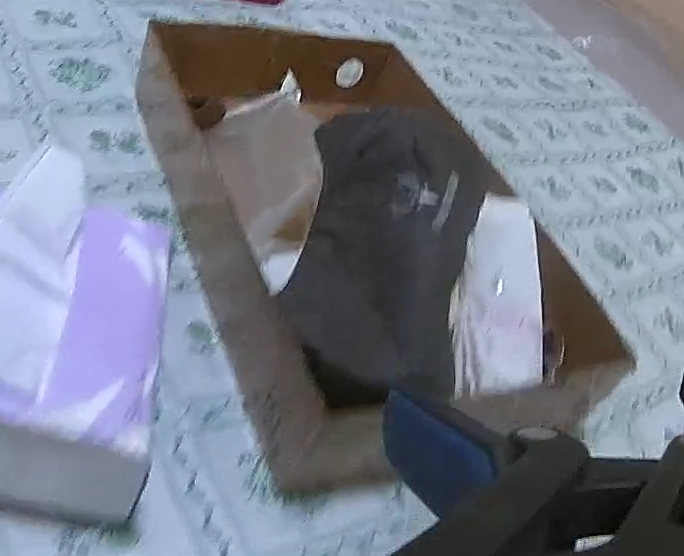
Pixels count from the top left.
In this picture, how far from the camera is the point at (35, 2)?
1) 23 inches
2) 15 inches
1
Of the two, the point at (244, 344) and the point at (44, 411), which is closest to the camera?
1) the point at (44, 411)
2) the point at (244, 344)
1
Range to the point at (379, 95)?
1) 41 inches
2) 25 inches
2
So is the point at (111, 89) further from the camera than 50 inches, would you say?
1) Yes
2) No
2
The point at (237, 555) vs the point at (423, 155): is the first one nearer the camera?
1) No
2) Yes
2
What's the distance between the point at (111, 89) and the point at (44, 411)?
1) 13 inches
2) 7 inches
1
